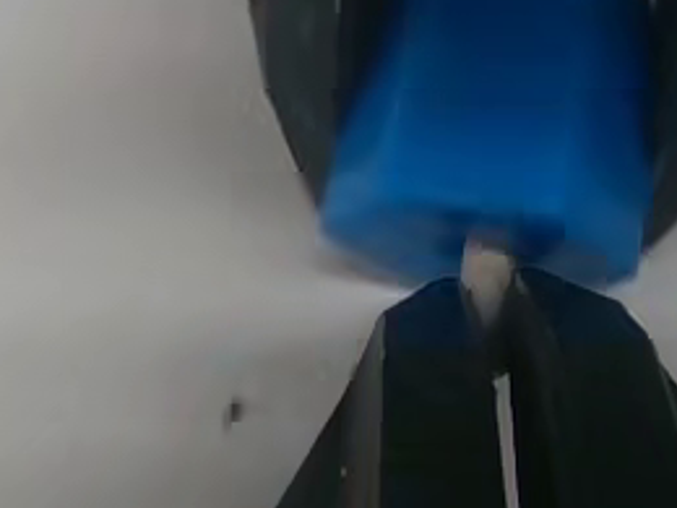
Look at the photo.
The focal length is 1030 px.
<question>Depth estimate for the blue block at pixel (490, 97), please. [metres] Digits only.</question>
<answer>0.094</answer>
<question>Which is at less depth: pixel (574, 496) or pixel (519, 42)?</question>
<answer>pixel (574, 496)</answer>
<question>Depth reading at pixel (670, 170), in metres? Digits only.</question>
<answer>0.098</answer>
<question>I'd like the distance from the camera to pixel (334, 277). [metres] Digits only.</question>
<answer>0.123</answer>
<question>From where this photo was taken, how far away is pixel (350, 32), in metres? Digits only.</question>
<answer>0.096</answer>
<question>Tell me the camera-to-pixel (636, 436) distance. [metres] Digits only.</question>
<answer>0.068</answer>
